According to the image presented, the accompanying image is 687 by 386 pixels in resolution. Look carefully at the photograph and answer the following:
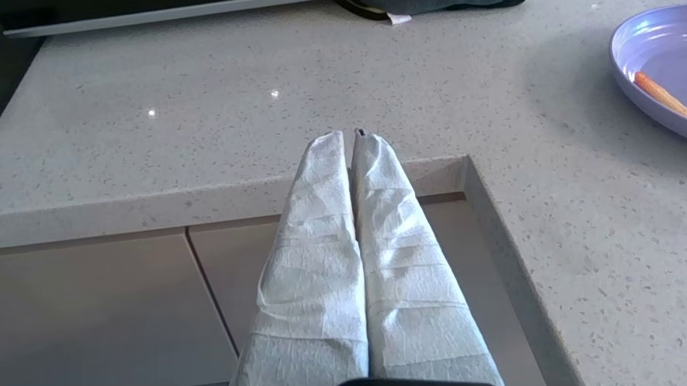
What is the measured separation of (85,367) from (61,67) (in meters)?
0.311

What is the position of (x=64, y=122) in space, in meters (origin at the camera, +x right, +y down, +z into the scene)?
(-0.245, -0.062, 0.397)

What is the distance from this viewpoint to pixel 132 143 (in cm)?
37.5

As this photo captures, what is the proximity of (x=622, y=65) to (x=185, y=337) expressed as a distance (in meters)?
0.459

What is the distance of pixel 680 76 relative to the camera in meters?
0.404

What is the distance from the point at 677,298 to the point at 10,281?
458mm

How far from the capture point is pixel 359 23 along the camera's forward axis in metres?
0.486

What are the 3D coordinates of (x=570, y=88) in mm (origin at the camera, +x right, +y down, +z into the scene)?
(181, -84, 399)

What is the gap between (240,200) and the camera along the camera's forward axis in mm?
344

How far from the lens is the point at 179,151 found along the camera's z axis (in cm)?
36.5

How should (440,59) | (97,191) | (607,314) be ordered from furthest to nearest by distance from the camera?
(440,59) > (97,191) > (607,314)

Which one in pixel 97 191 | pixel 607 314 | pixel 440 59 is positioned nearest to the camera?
pixel 607 314

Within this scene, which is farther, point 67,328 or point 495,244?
point 67,328

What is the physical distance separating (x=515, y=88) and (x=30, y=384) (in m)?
0.571

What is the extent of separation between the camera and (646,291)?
0.276 metres

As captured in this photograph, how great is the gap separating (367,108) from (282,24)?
0.554 feet

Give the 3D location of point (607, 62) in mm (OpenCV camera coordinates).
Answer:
(222, -111, 422)

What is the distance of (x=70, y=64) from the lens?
1.497ft

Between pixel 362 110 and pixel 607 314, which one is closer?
pixel 607 314

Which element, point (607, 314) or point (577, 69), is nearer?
point (607, 314)

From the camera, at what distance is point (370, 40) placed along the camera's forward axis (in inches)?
18.28

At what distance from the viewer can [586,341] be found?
257 mm

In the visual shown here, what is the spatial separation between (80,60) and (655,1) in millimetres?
578
